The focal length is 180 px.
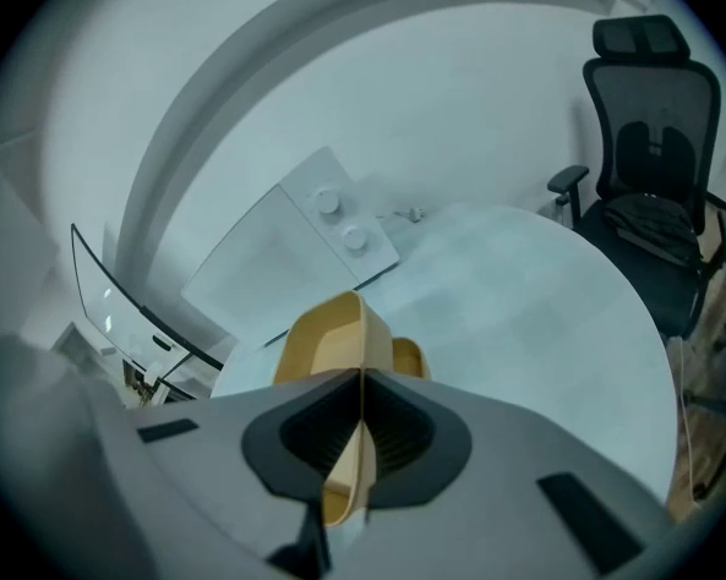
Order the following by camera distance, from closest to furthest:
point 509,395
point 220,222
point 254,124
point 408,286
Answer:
1. point 509,395
2. point 408,286
3. point 254,124
4. point 220,222

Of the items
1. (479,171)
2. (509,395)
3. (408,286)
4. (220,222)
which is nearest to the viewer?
(509,395)

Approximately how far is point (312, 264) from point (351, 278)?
8.2 centimetres

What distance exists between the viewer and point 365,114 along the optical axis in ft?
1.459

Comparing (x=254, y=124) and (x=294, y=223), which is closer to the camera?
(x=294, y=223)

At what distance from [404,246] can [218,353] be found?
1.673 m

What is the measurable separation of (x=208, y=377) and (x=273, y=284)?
7.430 ft

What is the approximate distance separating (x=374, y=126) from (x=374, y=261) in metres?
0.479

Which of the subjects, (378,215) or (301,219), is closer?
(301,219)

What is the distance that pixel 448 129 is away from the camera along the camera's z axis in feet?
1.515

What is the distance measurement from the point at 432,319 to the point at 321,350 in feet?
0.502

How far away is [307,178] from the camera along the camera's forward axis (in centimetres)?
25.2

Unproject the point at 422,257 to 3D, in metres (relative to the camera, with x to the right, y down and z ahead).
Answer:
(0.118, -0.063, 0.349)

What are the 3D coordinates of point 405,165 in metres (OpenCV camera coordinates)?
(0.145, -0.424, 0.548)

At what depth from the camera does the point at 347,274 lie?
36.3cm

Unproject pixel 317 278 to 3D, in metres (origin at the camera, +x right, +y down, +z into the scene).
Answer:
(-0.090, -0.023, 0.360)

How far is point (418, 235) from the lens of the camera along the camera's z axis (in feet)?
1.361

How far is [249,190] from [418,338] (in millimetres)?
746

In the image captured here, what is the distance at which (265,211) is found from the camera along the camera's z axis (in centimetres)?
27.1

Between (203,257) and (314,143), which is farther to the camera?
(203,257)

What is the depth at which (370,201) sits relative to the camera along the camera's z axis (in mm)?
627

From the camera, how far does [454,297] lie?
248 mm

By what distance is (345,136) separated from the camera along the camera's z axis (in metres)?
0.489
